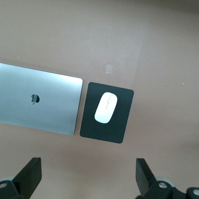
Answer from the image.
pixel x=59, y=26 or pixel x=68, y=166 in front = pixel x=59, y=26
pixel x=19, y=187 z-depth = 11.3 cm
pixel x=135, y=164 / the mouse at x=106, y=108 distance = 26.3 cm
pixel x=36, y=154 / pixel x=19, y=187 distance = 56.0 cm
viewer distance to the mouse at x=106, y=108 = 55.6 cm
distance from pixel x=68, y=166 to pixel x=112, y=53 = 45.8 cm
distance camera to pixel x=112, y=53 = 54.3 cm
